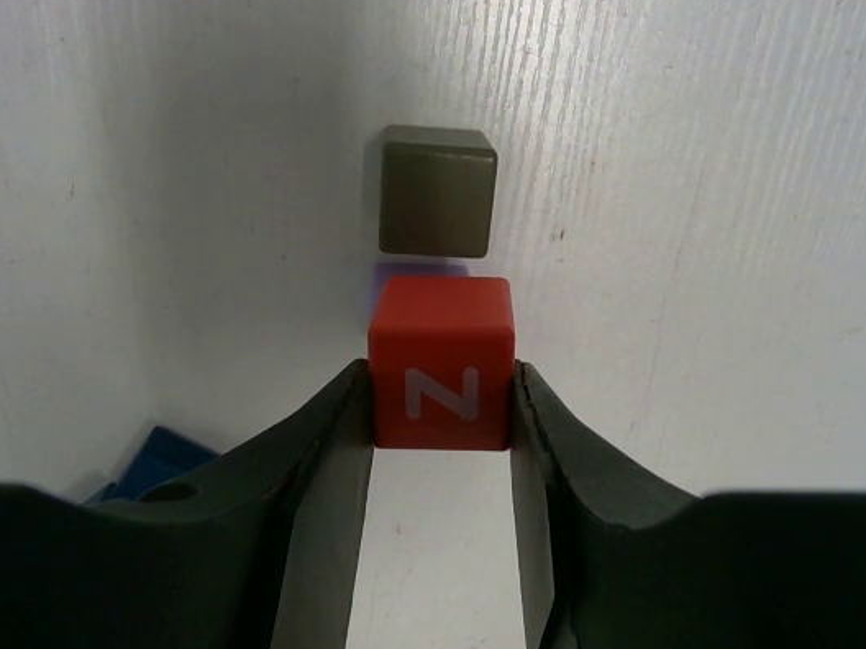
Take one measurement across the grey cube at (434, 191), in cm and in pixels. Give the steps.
True size ~ 2.8 cm
Opposite edges: (383, 189), (493, 195)
Apparent size = sqrt((493 - 383)**2 + (195 - 189)**2) = 110 px
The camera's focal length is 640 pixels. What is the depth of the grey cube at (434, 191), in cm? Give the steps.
Depth = focal length * true size / apparent size = 640 * 2.8 / 110 = 16.3 cm
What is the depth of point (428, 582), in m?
0.259
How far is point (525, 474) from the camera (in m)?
0.108
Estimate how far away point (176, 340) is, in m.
0.205
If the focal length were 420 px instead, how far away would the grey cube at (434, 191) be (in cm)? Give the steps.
Depth = focal length * true size / apparent size = 420 * 2.8 / 110 = 10.7 cm
